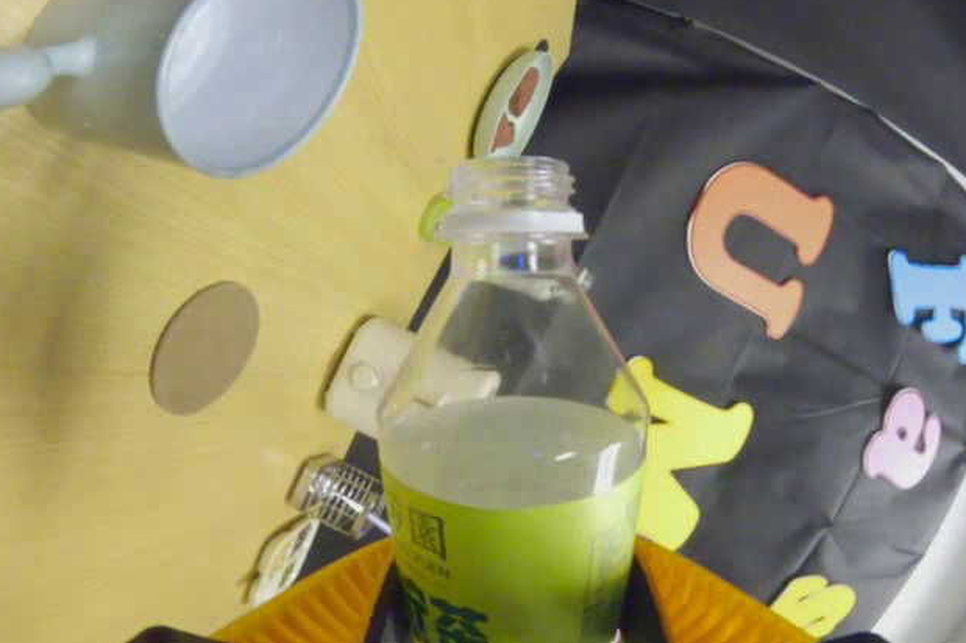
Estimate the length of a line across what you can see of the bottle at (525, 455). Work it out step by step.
Physical size: about 5.7 cm
Edge pixels: (380, 455), (643, 455)
Size in the image = 643 - 380 = 263 px
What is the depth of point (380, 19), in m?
0.306
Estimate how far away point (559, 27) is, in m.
0.721
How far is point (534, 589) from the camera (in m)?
0.097
